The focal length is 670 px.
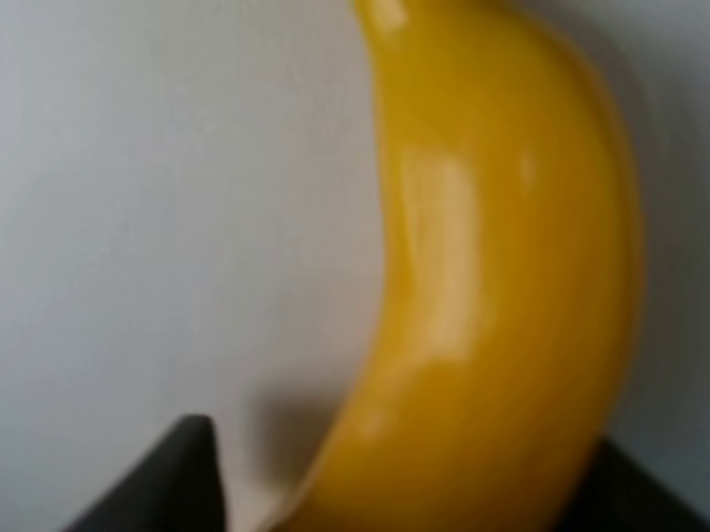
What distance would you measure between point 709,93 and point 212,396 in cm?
9.3

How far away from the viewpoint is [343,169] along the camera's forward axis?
0.104m

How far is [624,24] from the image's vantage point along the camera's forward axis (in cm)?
9.6

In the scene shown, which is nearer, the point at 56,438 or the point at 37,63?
the point at 37,63

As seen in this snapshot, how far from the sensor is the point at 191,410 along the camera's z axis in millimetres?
120

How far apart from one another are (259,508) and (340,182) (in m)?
0.064

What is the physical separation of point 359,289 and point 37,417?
0.066 m

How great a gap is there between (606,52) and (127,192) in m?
0.077

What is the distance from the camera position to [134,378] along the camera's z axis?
0.394ft

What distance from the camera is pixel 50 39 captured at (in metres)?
0.103

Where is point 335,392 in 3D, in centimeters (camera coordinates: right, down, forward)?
(-0.3, 2.1, 11.6)

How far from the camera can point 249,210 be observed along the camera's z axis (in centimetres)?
10.8

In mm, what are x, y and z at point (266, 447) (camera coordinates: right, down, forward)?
(-16, 32, 121)

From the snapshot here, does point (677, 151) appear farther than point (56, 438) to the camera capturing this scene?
No

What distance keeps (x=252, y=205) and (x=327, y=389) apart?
0.034 m

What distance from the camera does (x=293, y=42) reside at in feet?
0.326

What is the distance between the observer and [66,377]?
4.79 inches

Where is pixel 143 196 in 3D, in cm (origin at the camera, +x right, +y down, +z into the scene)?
(-3.4, -1.2, 10.9)

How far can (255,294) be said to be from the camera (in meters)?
0.112

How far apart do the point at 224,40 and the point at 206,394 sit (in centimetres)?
6.0
